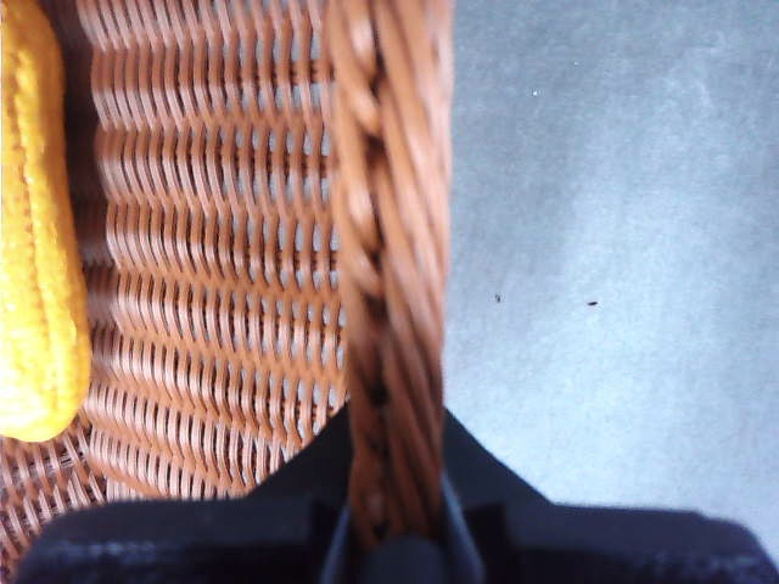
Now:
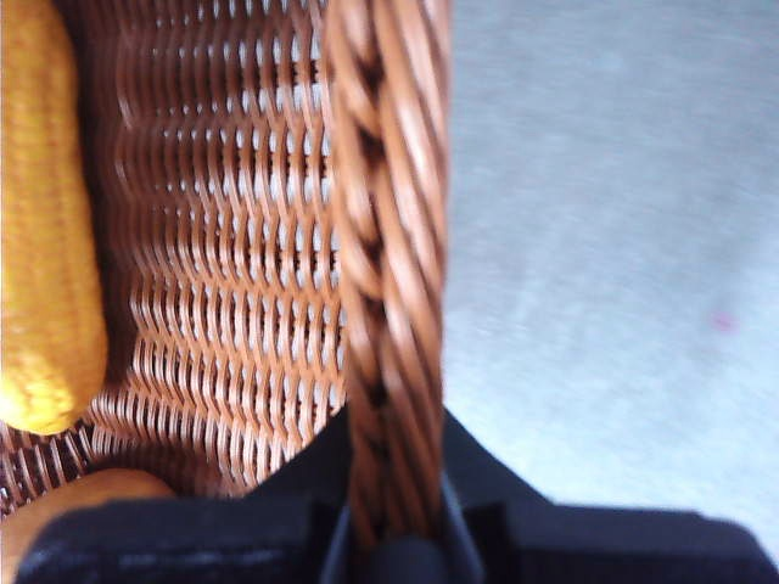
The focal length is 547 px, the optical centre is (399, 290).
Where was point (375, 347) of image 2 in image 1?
moved
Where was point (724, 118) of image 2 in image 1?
hidden
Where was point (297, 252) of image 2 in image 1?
moved
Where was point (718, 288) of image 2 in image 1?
hidden
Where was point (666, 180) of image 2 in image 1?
hidden
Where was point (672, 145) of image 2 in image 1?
hidden
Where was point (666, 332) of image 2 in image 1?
hidden
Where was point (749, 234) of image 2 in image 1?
hidden
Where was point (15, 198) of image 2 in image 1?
out of view
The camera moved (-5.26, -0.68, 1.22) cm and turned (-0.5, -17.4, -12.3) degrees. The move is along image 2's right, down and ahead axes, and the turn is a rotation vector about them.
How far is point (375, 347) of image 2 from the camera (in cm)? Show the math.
In image 1: it moved, so can't triangulate
Estimated depth ~ 8.1 cm
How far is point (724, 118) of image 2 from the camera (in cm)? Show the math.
In image 1: hidden, so can't triangulate
Estimated depth ~ 26.4 cm
